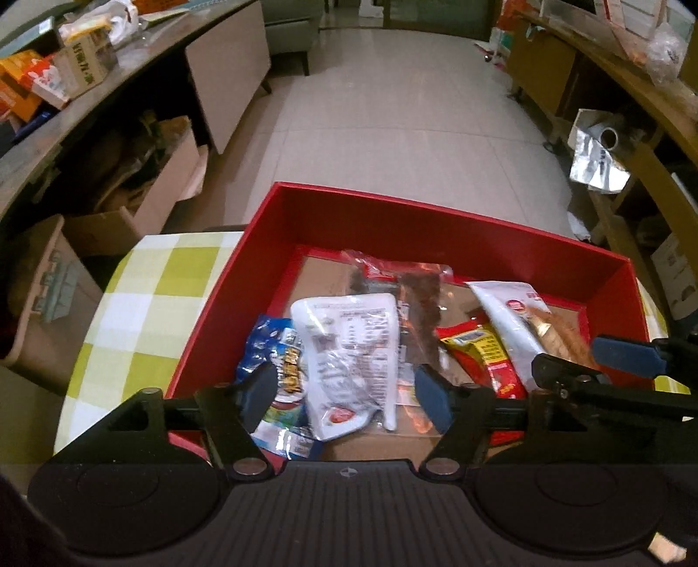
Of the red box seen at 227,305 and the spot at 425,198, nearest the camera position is the red box seen at 227,305.
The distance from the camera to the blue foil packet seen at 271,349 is 21.1 cm.
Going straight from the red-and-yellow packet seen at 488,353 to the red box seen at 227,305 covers 16.3 cm.
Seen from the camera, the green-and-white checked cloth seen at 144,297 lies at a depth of 25.6 cm.
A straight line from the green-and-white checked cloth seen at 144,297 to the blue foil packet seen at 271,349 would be 14.7 cm long.
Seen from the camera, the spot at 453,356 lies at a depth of 21.7 cm.
